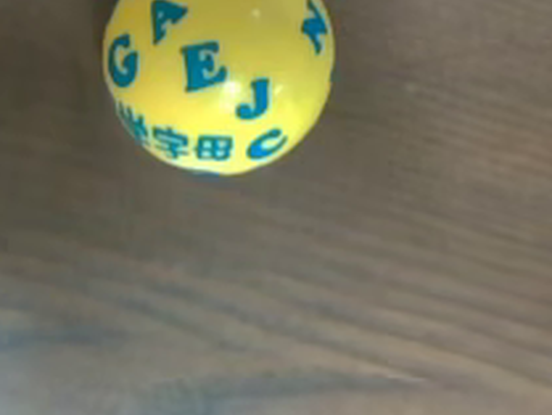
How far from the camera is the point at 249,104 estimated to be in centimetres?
21.8

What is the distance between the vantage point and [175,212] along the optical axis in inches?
10.72

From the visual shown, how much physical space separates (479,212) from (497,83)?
0.155ft

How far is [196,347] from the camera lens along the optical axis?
0.894 feet

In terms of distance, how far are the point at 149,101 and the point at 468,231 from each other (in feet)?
0.441

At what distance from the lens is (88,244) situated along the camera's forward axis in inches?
10.37

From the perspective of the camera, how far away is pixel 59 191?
0.858ft

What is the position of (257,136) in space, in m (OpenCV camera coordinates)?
(-0.005, -0.019, 0.226)

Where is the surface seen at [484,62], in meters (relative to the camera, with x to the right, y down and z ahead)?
(0.074, -0.052, 0.310)

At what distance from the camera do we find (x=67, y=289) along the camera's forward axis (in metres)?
0.261

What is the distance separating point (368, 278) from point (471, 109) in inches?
2.81

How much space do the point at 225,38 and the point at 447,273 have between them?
0.427ft

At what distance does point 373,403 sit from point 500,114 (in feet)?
0.364

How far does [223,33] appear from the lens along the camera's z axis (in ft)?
0.700

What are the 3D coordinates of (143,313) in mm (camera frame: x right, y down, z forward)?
(-42, 33, 268)

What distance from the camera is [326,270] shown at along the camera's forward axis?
0.287m

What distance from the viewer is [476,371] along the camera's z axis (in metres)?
0.303
